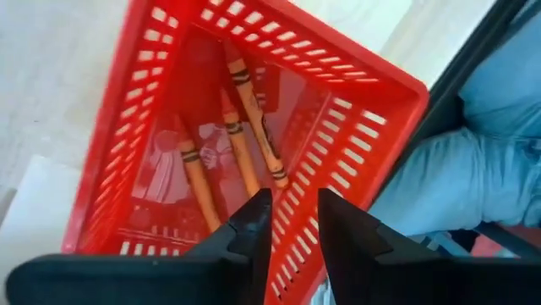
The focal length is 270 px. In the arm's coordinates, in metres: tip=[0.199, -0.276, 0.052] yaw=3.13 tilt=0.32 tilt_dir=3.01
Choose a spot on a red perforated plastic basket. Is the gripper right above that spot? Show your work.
Red perforated plastic basket: pixel (355, 136)
Where the gripper would land: (259, 152)
Offset right in the image ≈ 0.042 m
Offset up in the image ≈ 0.014 m
Image right, in the arm's axes = (cos(yaw), sin(yaw)) = (cos(3.13), sin(3.13)) = (-1.000, 0.012)
Image up, in the arm's axes = (-sin(yaw), cos(yaw)) = (-0.012, -1.000)
Move = offset right · image right + offset up · image up = 0.042 · (-1.000, 0.012) + 0.014 · (-0.012, -1.000) = (-0.042, -0.013) m
Goal = tip + move = (0.199, -0.276) + (-0.042, -0.013) = (0.157, -0.289) m
Length of the move = √((-0.042)² + (-0.013)²) = 0.044 m
Lined up (within 0.02 m)? 0.044 ≥ 0.02, so no
